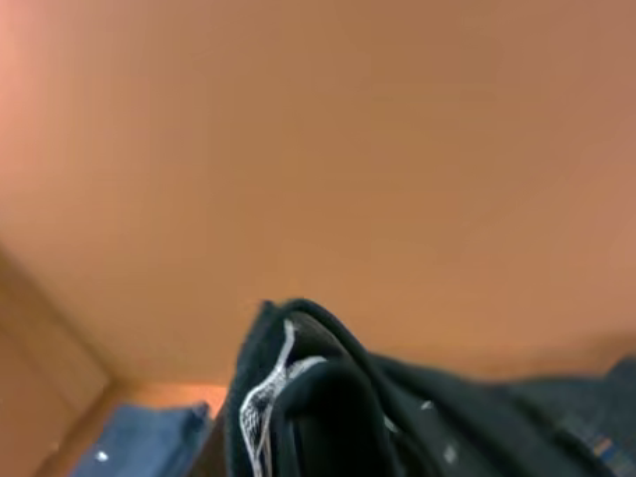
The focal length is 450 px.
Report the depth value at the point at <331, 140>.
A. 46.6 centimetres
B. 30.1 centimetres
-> A. 46.6 centimetres
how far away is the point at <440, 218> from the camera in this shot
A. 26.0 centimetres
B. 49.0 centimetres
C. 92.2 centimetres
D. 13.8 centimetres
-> B. 49.0 centimetres
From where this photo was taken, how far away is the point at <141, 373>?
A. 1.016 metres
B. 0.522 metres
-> A. 1.016 metres
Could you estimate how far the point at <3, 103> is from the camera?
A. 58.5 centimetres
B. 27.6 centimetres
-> A. 58.5 centimetres
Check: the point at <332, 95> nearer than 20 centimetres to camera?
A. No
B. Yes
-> A. No
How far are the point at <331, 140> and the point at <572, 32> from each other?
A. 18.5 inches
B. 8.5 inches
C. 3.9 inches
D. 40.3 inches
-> B. 8.5 inches
